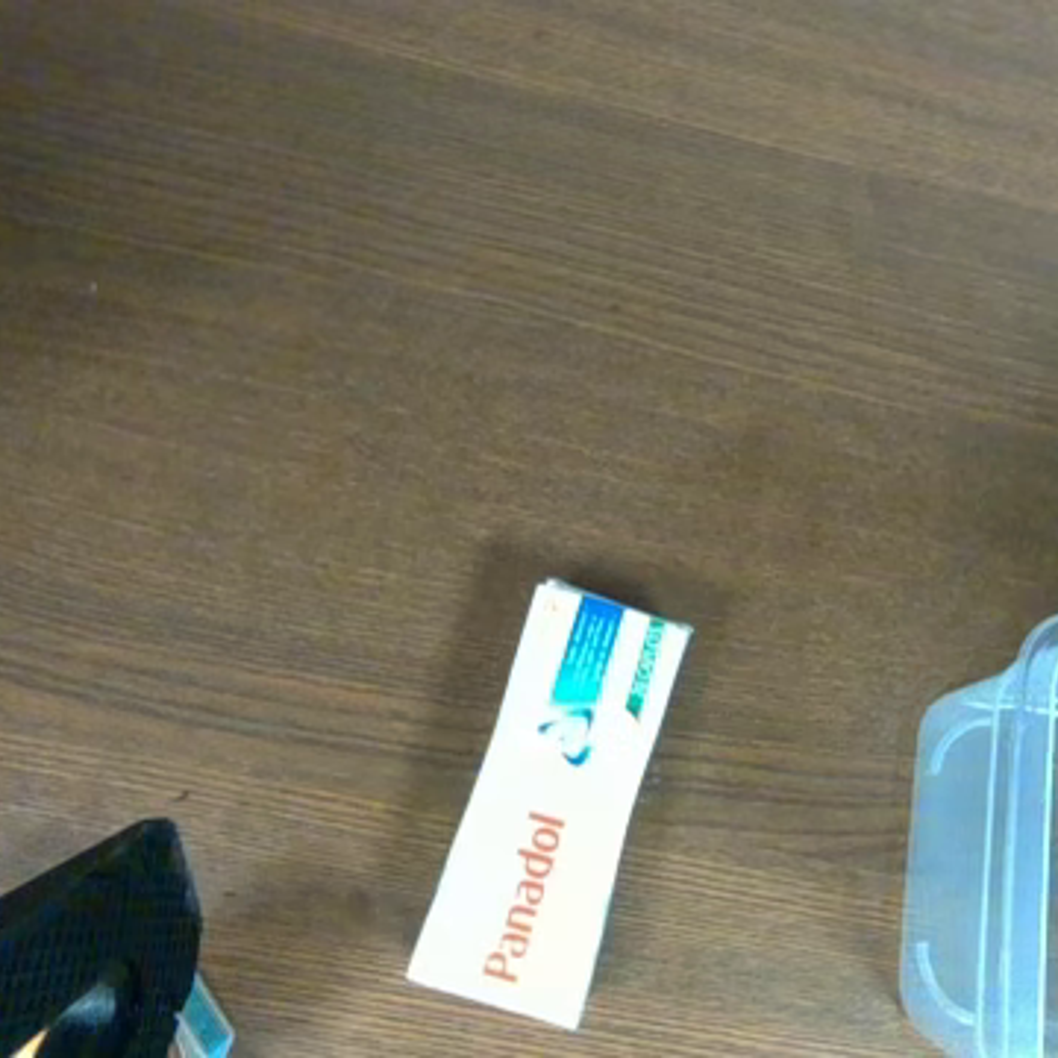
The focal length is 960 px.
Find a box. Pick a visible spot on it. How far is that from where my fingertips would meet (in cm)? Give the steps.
Where the fingertips would meet: at (655, 868), depth ≈ 9.5 cm
Box: at (553, 806), depth ≈ 28.1 cm
Forward = object depth - fingertip depth = 28.1 - 9.5 = 18.6 cm
Right of the fingertips ≈ -3.2 cm
Down from the fingertips ≈ 4.8 cm
Distance = sqrt(forward^2 + right^2 + down^2) = sqrt(18.6^2 + (-3.2)^2 + 4.8^2) = 19.5 cm
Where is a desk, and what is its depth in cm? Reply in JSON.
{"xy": [310, 295], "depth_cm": 35.0}
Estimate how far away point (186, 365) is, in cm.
33.6
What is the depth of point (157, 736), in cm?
30.0
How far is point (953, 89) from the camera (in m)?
0.422
